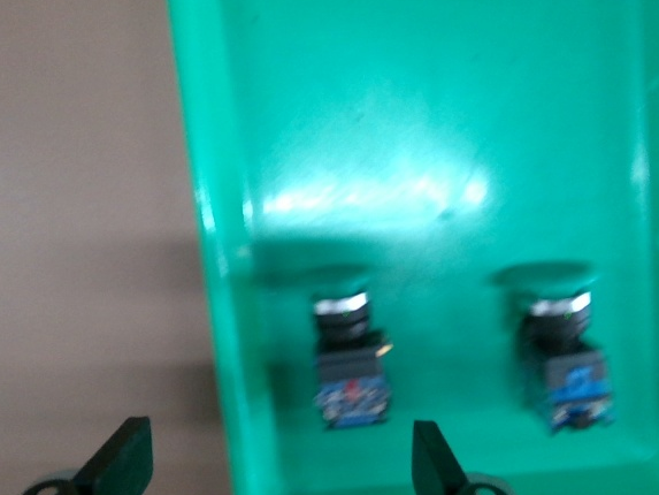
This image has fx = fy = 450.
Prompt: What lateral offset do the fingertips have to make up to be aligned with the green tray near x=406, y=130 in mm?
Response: Right by 60 millimeters.

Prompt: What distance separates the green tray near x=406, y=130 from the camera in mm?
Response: Roughly 235 millimeters.

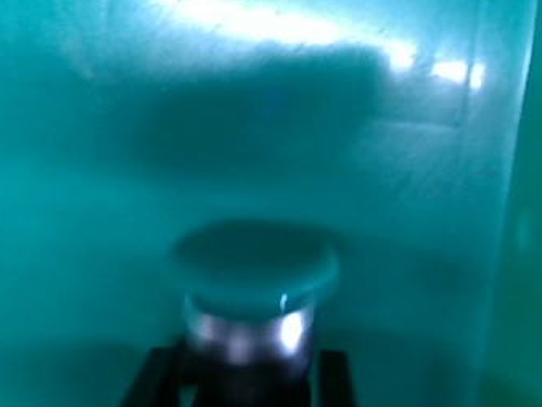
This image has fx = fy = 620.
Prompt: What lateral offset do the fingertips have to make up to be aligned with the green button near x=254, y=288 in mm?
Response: Right by 3 millimeters.

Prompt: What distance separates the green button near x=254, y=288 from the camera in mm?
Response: Roughly 132 millimeters.

